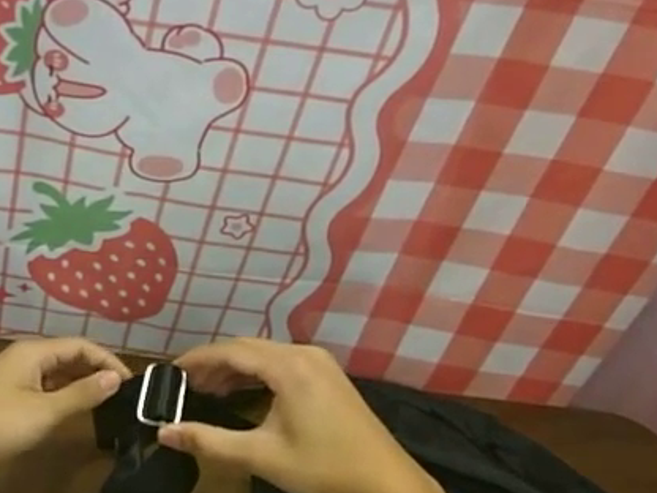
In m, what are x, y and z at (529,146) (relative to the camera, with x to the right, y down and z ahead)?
(0.145, -0.085, 0.645)

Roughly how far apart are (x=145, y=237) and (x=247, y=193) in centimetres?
9.5

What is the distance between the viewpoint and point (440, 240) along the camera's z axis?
27.00 inches

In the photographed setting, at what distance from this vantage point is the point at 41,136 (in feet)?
1.804

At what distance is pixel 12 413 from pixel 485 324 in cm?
44.6

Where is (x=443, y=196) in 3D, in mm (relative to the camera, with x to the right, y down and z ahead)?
(85, -45, 659)

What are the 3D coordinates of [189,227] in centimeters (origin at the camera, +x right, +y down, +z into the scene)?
(-11.1, -1.7, 62.0)

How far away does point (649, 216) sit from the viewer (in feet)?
2.292

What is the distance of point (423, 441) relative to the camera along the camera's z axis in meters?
0.659

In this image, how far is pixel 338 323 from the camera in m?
0.725

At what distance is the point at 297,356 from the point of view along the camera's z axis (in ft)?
1.490

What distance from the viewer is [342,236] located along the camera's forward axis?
66.4 cm

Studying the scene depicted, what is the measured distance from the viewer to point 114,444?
584 mm

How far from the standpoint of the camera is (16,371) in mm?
459

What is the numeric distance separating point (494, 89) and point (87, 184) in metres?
0.313
